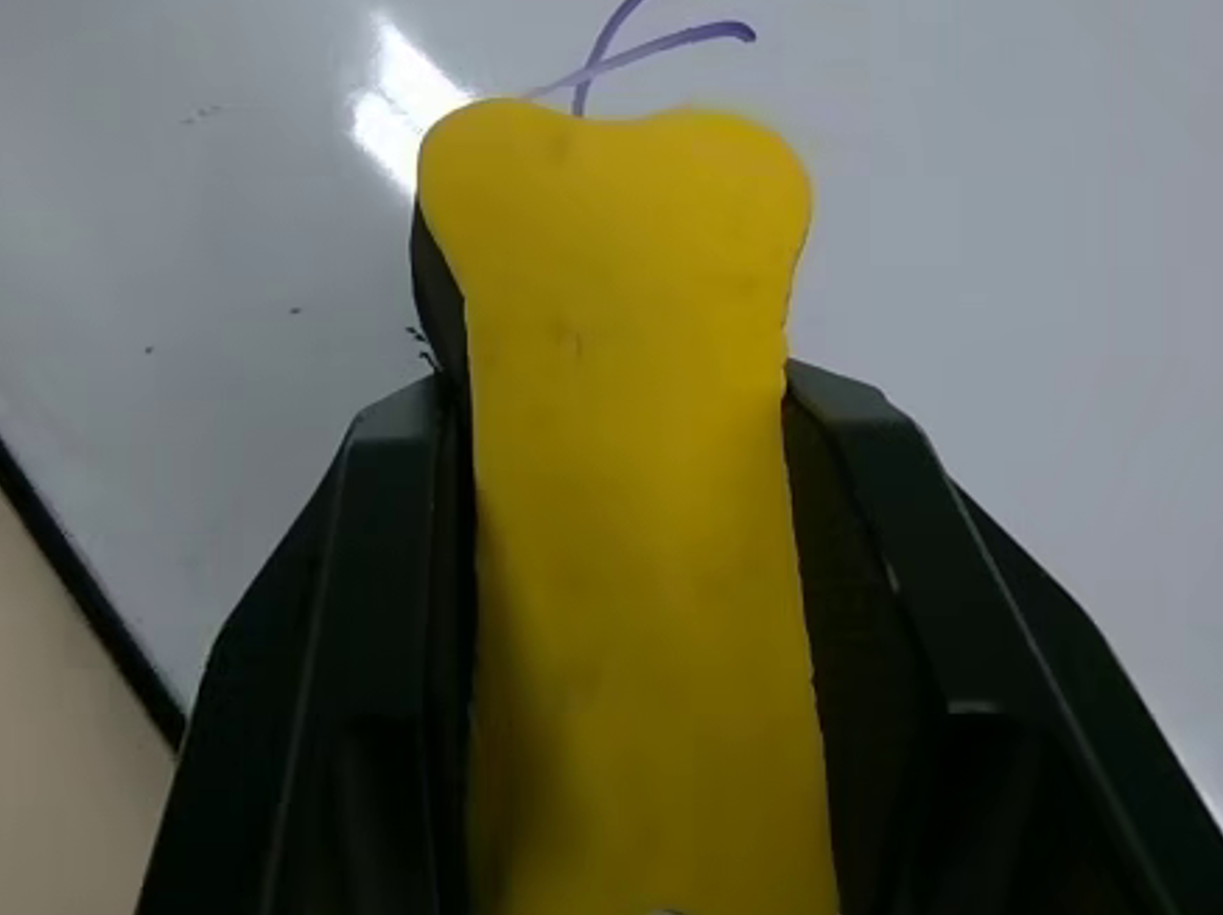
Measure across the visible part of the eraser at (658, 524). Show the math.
Actual span ~ 2.4 cm
Endpoints: (476, 531), (789, 520)
Apparent span = sqrt((789 - 476)**2 + (531 - 520)**2) = 313 px
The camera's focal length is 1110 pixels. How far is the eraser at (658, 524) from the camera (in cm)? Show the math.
Depth = focal length * actual span / apparent span = 1110 * 2.4 / 313 = 8.5 cm
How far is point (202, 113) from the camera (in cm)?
17.3
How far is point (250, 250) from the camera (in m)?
0.167
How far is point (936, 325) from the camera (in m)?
0.151
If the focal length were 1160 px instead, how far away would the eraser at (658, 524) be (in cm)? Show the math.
Depth = focal length * actual span / apparent span = 1160 * 2.4 / 313 = 8.9 cm
